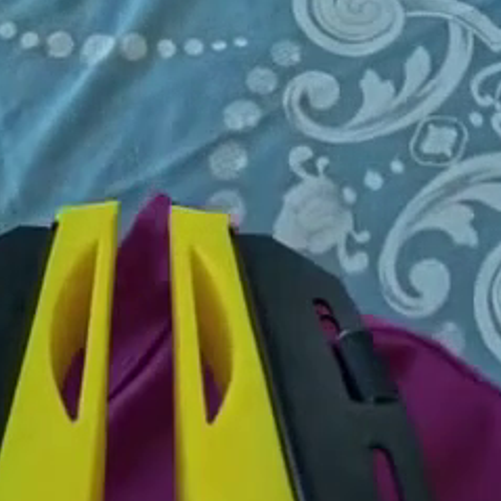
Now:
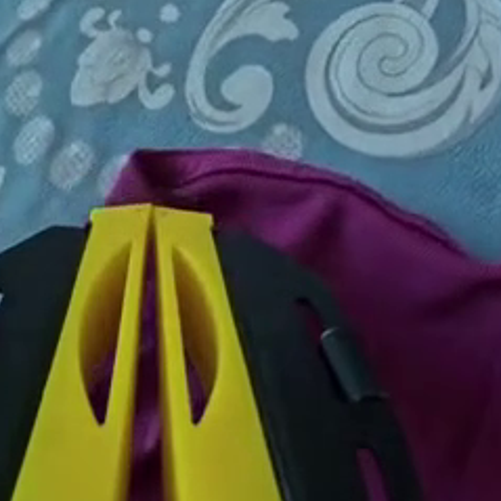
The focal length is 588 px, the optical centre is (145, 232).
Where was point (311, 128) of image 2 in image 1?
[472, 333]
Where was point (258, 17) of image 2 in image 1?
[448, 215]
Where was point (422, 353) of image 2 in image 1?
out of view
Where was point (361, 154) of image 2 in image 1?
out of view
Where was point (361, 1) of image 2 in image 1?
out of view
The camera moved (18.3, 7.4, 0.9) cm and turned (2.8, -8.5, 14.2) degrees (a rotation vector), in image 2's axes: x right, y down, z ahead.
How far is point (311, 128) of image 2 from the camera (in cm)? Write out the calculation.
In image 1: (472, 333)
Lens distortion: too large to triangulate
Estimated depth ≈ 29.4 cm
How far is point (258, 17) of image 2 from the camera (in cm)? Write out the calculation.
In image 1: (448, 215)
Lens distortion: too large to triangulate
Estimated depth ≈ 32.5 cm
